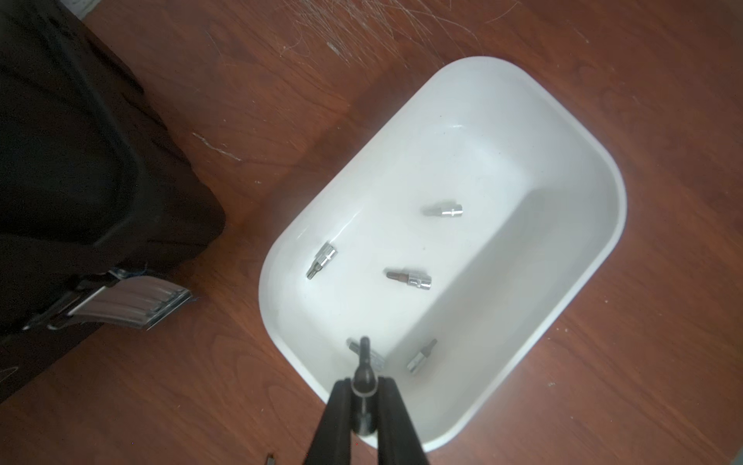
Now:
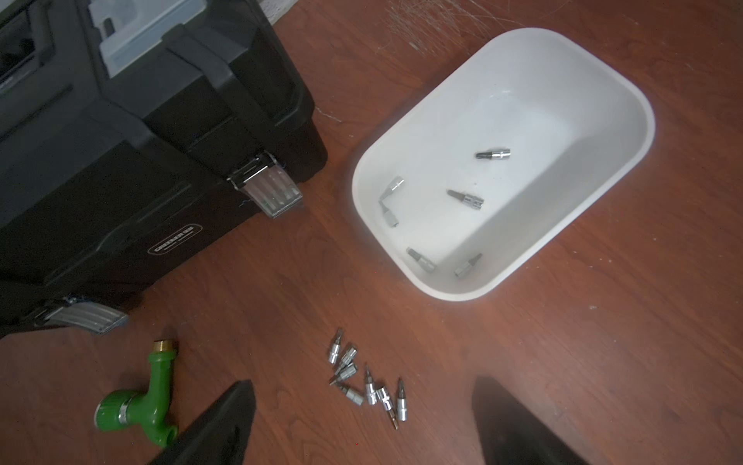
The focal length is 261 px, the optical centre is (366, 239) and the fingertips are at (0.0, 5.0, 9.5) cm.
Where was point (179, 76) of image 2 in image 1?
out of view
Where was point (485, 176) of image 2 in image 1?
[434, 239]
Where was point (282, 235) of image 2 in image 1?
[171, 336]
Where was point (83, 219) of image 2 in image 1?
out of view
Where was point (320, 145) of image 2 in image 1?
[209, 204]
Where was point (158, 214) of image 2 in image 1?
out of view
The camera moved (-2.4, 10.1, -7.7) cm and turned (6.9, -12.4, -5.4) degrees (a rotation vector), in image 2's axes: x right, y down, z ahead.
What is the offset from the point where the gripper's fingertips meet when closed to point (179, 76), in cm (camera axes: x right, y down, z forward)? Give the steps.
Same point in image 1: out of view, so can't triangulate
Depth ~ 17.6 cm
Right of the camera ~ -12.6 cm
Down from the camera ~ -10.3 cm
Offset = (right, down, depth) - fingertips = (-12.6, -10.3, 17.6) - (0.0, 5.0, 9.5) = (-12.6, -15.3, 8.1) cm
Between the fingers? no
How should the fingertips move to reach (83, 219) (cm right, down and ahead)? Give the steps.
Same point in image 1: out of view, so can't triangulate
Depth ~ 21.2 cm
Right of the camera ~ -23.1 cm
Down from the camera ~ -1.5 cm
Offset = (right, down, depth) - fingertips = (-23.1, -1.5, 21.2) - (0.0, 5.0, 9.5) = (-23.1, -6.5, 11.7) cm
Between the fingers? no
